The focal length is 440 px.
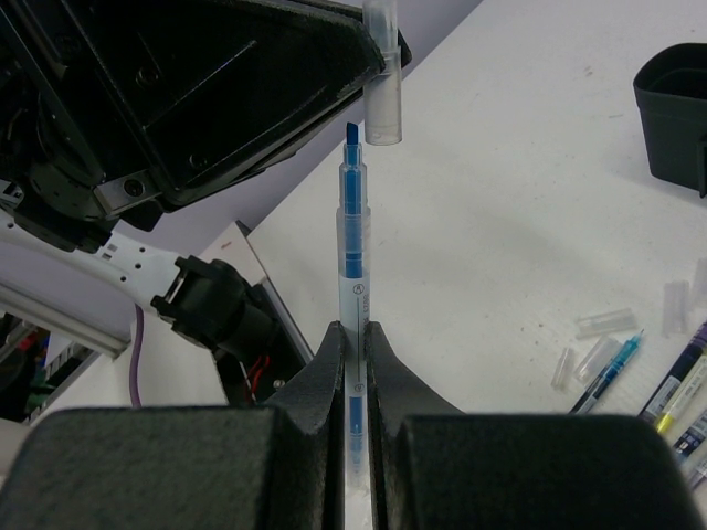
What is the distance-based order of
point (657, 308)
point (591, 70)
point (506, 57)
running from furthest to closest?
point (506, 57)
point (591, 70)
point (657, 308)

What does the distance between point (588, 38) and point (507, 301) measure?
0.373 metres

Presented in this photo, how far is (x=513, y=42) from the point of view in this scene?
2.013 feet

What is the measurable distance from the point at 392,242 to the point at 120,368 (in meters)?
0.529

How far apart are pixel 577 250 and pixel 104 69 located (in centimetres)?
37.8

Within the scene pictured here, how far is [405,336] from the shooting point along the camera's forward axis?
1.455 feet

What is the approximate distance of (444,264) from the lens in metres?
0.467

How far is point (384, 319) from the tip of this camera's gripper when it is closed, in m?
0.325

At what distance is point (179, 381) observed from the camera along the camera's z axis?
2.011 ft

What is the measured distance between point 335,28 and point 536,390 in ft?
1.059

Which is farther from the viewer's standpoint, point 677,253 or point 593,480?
point 677,253

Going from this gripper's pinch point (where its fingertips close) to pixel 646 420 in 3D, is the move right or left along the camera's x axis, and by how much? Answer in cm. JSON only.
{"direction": "right", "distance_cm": 19.4}

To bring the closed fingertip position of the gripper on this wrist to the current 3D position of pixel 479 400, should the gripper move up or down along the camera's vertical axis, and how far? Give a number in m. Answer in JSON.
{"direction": "down", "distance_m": 0.090}

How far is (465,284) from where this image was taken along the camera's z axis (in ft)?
1.437

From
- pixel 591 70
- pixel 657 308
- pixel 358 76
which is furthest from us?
pixel 591 70

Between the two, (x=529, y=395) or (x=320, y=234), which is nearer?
(x=529, y=395)

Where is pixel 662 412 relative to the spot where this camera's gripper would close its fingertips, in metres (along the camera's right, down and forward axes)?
(0.203, 0.077, 0.139)

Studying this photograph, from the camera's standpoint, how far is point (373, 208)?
23.12 inches

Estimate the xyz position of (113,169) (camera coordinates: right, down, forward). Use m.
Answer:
(-0.079, -0.032, 0.137)

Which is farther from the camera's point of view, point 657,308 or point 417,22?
point 417,22

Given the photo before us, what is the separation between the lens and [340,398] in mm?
84

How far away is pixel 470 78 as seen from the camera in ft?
2.049

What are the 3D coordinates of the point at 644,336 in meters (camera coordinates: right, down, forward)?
(0.211, 0.048, 0.321)

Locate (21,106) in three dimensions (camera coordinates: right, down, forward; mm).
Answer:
(-152, -74, 191)

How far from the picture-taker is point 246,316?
1.639 feet

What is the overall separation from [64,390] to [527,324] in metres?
0.848

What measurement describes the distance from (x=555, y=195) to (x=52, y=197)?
16.28 inches
